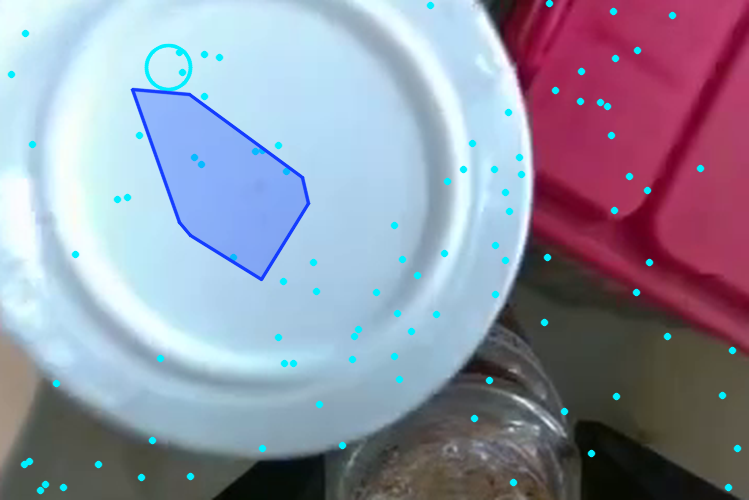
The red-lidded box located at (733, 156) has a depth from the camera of 88 millimetres.
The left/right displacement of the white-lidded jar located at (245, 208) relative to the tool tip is 23 millimetres to the left.
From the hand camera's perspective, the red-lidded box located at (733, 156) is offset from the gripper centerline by 48 millimetres up.
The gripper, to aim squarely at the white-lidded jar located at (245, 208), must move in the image up.
